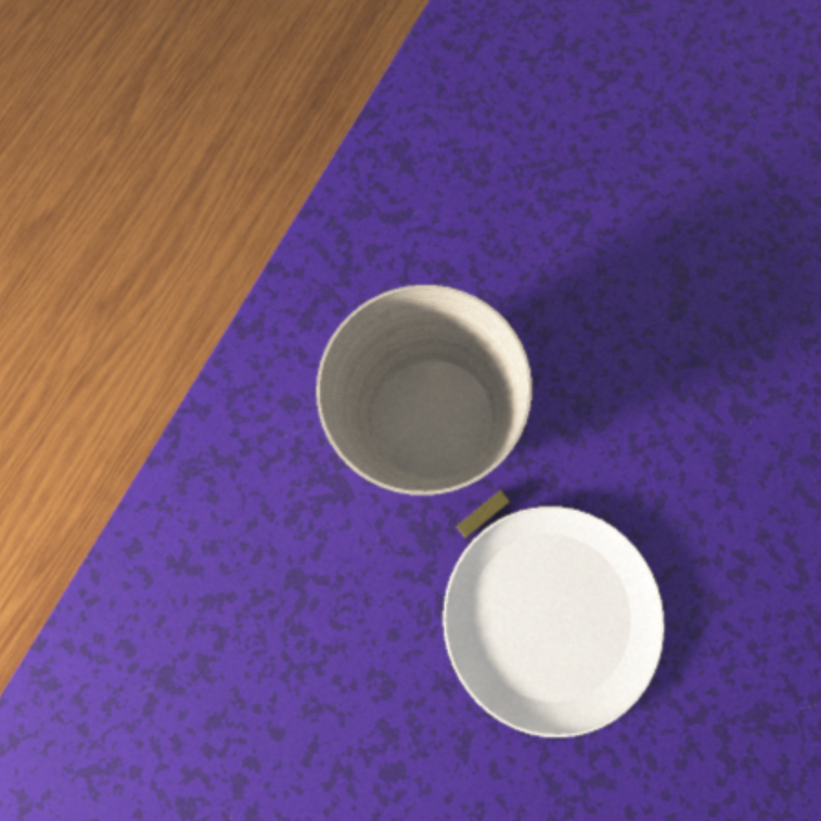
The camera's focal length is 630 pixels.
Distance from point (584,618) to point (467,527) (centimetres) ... 13 cm
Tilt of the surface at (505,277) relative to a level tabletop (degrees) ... 0 degrees
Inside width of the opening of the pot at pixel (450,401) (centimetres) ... 15 cm
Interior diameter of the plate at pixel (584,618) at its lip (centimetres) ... 18 cm
